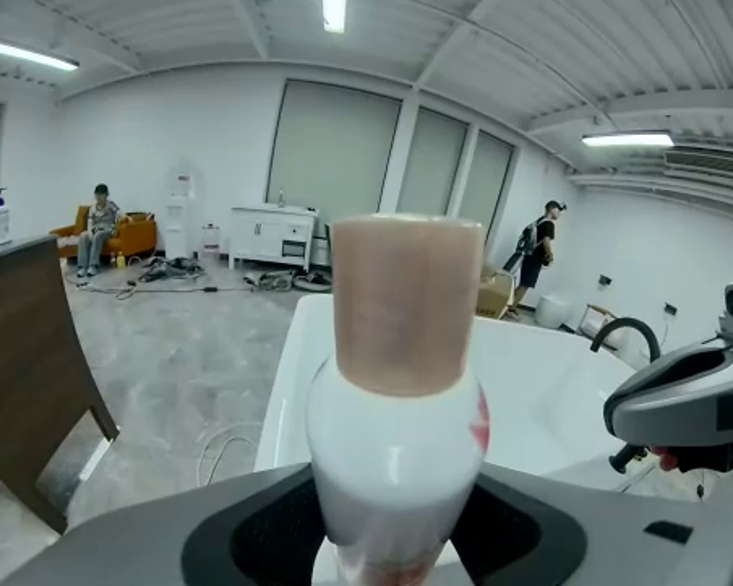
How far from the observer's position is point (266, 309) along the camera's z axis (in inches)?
78.40

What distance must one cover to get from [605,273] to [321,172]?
14.367ft

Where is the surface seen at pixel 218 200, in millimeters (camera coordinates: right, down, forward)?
(-2008, -1313, 3089)

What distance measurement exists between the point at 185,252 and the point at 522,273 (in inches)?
183.67

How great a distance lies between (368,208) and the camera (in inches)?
138.24

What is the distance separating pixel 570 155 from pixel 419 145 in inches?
96.40

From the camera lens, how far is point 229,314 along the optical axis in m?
1.78

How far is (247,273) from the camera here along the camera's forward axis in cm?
271.0

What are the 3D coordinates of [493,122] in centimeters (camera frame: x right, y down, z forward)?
(178.9, -258.3, 308.4)

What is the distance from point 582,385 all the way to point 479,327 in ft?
2.15

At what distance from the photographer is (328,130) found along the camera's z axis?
10.148 ft

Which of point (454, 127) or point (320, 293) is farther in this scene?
point (454, 127)

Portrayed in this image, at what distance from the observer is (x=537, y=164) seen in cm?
327.8

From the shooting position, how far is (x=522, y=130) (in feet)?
9.59

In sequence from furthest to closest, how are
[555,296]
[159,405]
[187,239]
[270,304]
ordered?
[555,296]
[187,239]
[270,304]
[159,405]

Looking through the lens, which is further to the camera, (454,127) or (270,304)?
(454,127)

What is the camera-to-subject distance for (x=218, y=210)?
312.3cm

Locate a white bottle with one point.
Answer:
[396, 440]
